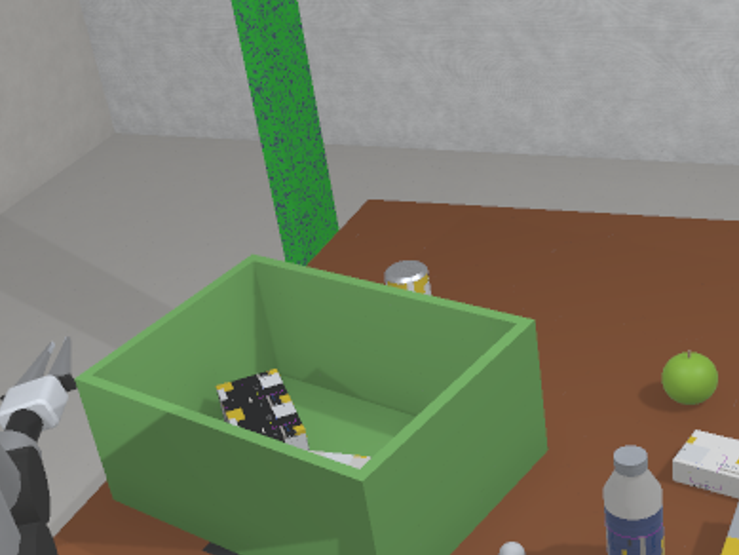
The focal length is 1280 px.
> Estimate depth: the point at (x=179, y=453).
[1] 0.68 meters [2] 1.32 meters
[2] 1.32 meters
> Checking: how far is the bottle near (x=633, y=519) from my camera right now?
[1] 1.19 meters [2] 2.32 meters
[1] 1.19 meters
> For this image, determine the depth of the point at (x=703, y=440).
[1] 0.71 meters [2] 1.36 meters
[2] 1.36 meters
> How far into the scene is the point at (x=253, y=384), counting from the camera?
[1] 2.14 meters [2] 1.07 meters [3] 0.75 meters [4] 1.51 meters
[4] 1.51 meters
